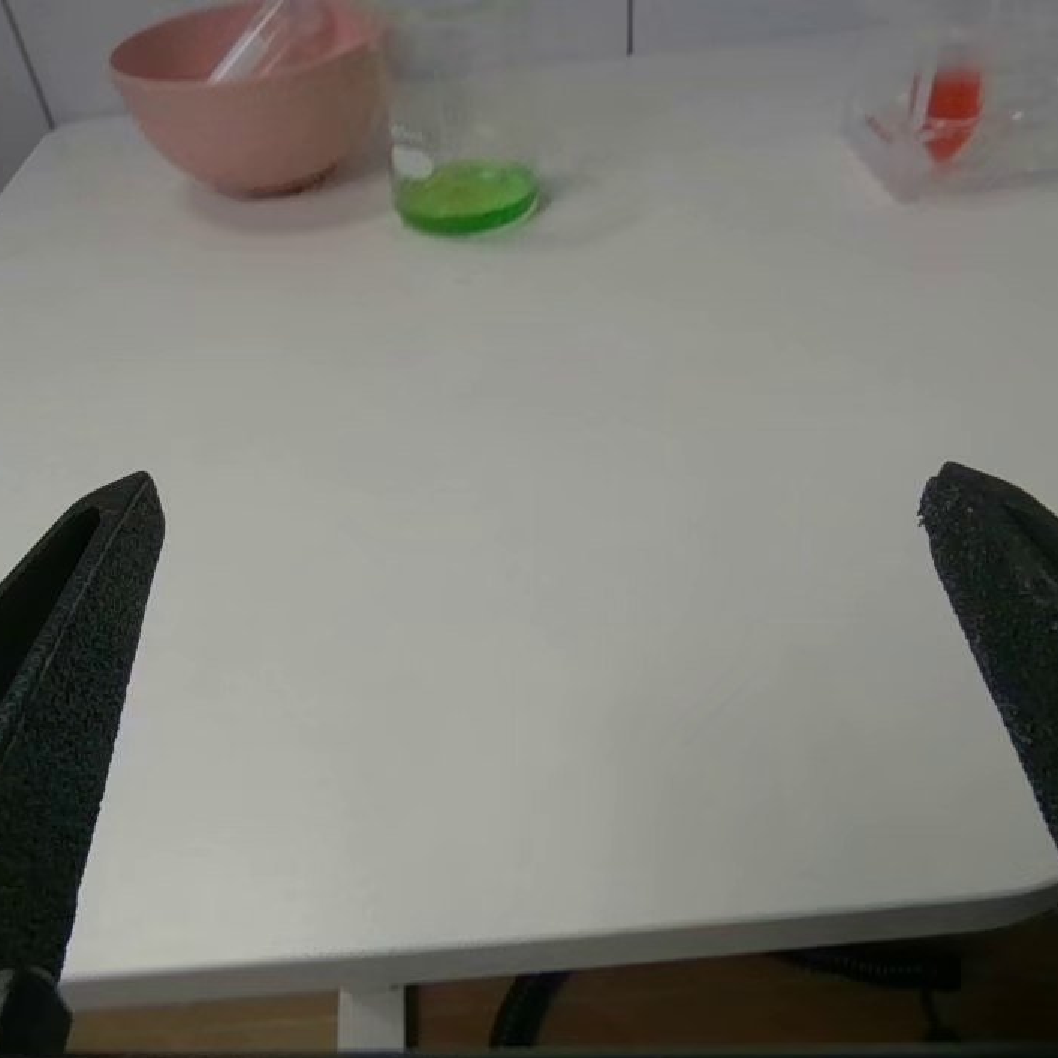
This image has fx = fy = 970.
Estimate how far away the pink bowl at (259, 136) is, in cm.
49.8
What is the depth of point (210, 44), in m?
0.559
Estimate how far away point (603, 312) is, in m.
0.416
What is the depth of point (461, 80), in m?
0.501
